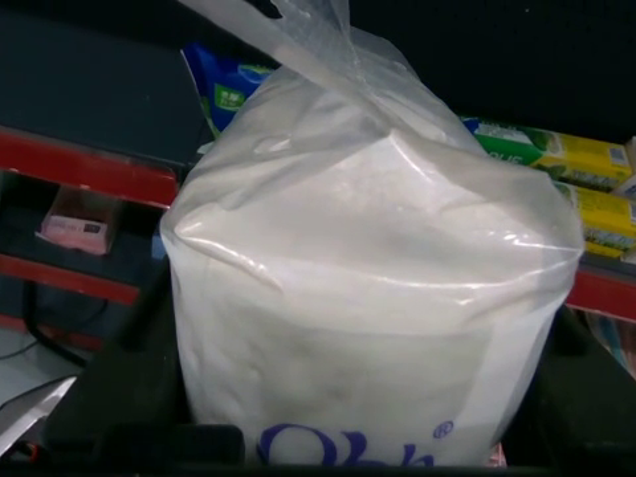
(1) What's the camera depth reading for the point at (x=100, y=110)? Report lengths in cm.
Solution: 41.1
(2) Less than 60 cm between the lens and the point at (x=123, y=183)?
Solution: Yes
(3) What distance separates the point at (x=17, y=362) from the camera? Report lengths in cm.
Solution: 117.6
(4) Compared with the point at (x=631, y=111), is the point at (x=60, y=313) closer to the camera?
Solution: No
